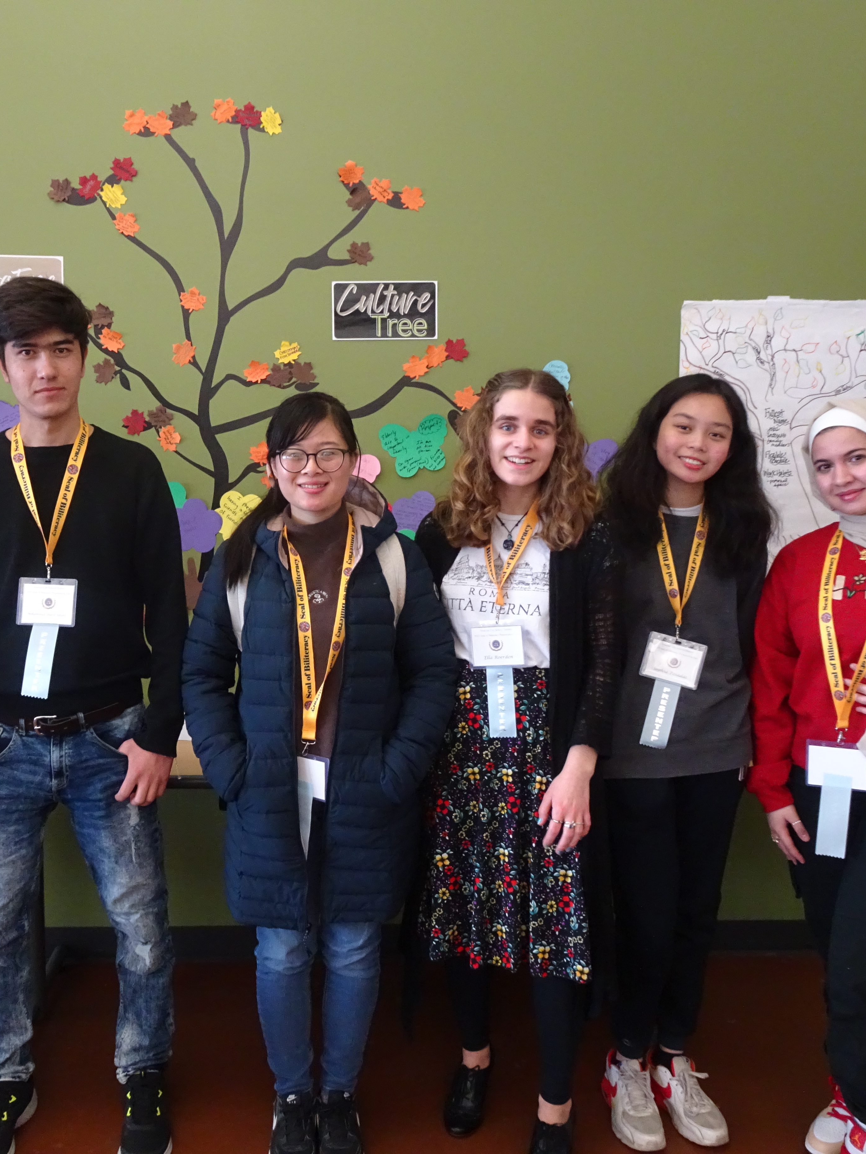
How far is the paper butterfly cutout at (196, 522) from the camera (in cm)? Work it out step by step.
Edges: (197, 498), (197, 551)
Real size ≈ 16.9 cm
Apparent size = 551 - 498 = 53 px
Focal length ≈ 820 px
Depth = focal length * real size / apparent size = 820 * 16.9 / 53 = 261.5 cm
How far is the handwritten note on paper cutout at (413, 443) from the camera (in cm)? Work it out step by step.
Edges: (378, 432), (446, 432)
Real size ≈ 21.1 cm
Apparent size = 446 - 378 = 68 px
Depth = focal length * real size / apparent size = 820 * 21.1 / 68 = 254.4 cm
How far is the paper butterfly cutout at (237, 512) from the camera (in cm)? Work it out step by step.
Edges: (257, 495), (219, 537)
Real size ≈ 17.6 cm
Apparent size = sqrt((257 - 219)^2 + (537 - 495)^2) = 57 px
Depth = focal length * real size / apparent size = 820 * 17.6 / 57 = 253.2 cm
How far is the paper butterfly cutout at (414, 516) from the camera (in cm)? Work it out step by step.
Edges: (427, 491), (401, 532)
Real size ≈ 15.5 cm
Apparent size = sqrt((427 - 401)^2 + (532 - 491)^2) = 49 px
Depth = focal length * real size / apparent size = 820 * 15.5 / 49 = 259.4 cm
